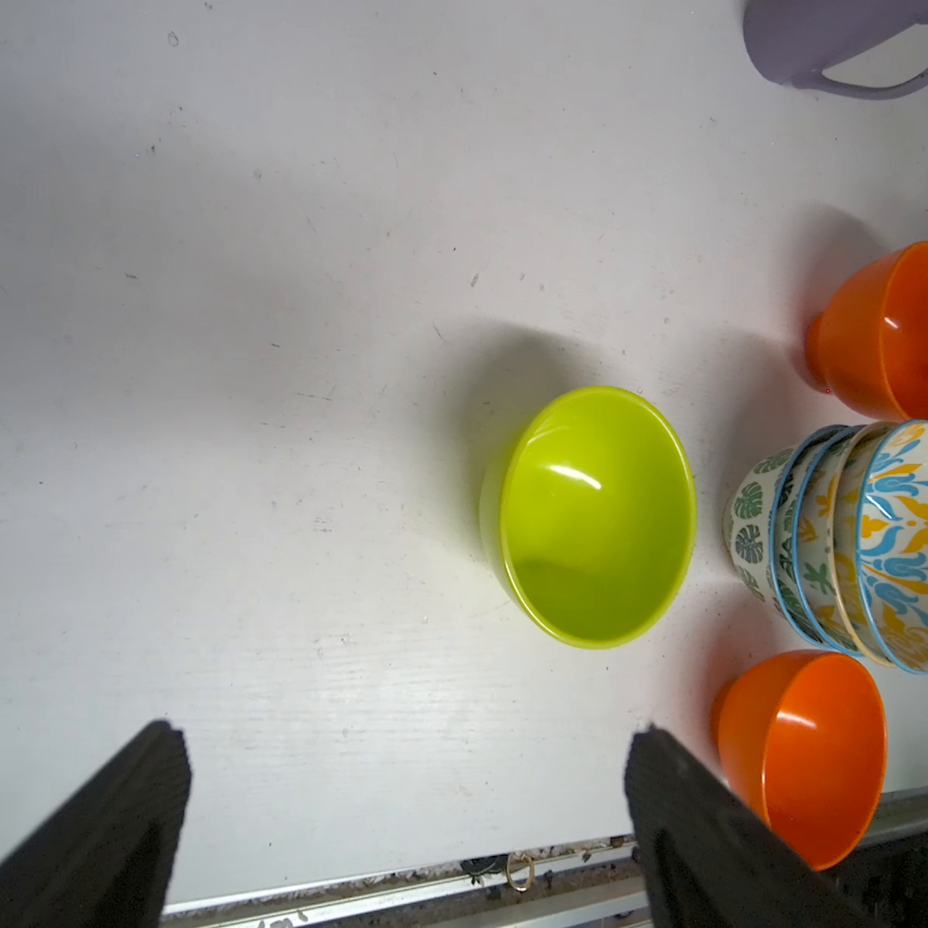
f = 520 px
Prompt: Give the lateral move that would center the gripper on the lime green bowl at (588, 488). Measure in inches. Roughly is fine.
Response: 4 in right or so.

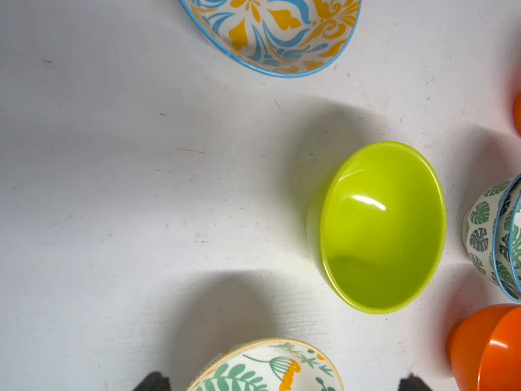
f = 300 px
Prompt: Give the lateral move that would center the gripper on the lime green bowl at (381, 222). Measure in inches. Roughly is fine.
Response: 3 in right or so.

